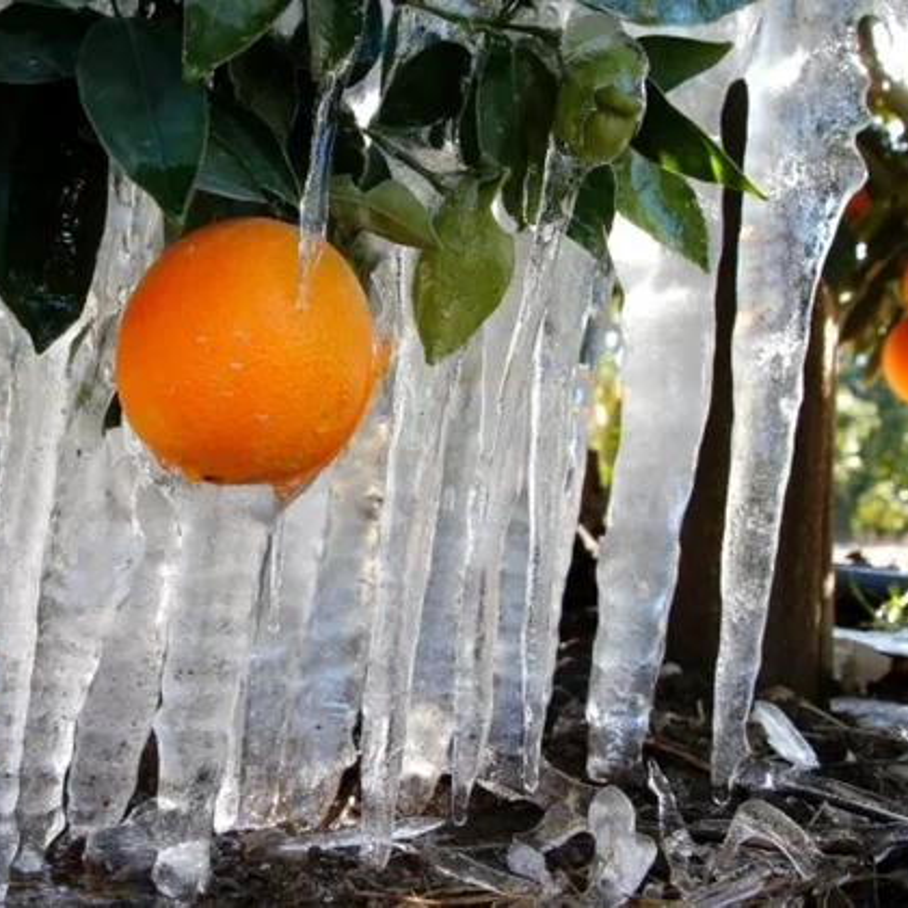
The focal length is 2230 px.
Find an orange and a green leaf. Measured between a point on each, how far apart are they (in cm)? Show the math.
Orange: at (247, 357), depth ≈ 56.5 cm
Green leaf: at (37, 202), depth ≈ 57.7 cm
Difference across the image ≈ 6.7 cm
Depth difference = 57.7 − 56.5 = 1.2 cm
Straight-line distance = √(difference across the image² + depth difference²) = √(6.7² + 1.2²) = 6.8 cm
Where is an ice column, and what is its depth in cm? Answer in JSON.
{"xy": [658, 442], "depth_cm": 76.9}
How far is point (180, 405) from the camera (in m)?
0.570
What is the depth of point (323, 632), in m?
0.775
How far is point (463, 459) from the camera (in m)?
0.769
